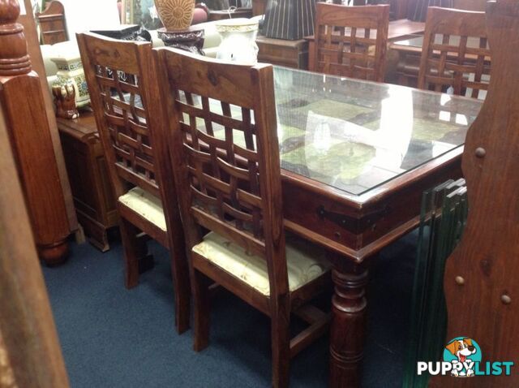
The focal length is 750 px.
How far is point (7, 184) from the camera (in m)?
1.191
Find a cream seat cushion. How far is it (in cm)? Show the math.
Location: (256, 266)
Opposite edges: (193, 250), (329, 268)
Size in pixels = √((329 - 193)² + (268 - 250)²) = 137 px
Physical size ≈ 46.1 cm
Depth = focal length · physical size / size in pixels = 750 · 46.1 / 137 = 252.4 cm
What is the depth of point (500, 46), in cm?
171.7
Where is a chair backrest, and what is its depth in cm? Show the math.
Location: (226, 153)
Opposite edges: (195, 55), (272, 294)
Size in pixels = √((272 - 195)² + (294 - 55)²) = 251 px
Physical size ≈ 77.8 cm
Depth = focal length · physical size / size in pixels = 750 · 77.8 / 251 = 232.5 cm
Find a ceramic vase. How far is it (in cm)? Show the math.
Location: (72, 76)
Opposite edges: (62, 54), (84, 105)
Size in pixels = √((84 - 62)² + (105 - 54)²) = 56 px
Physical size ≈ 25.1 cm
Depth = focal length · physical size / size in pixels = 750 · 25.1 / 56 = 336.2 cm
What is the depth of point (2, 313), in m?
1.208
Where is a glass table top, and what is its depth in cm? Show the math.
Location: (357, 127)
Opposite edges: (184, 120), (466, 130)
Size in pixels = √((466 - 184)² + (130 - 120)²) = 282 px
Physical size ≈ 101.3 cm
Depth = focal length · physical size / size in pixels = 750 · 101.3 / 282 = 269.4 cm
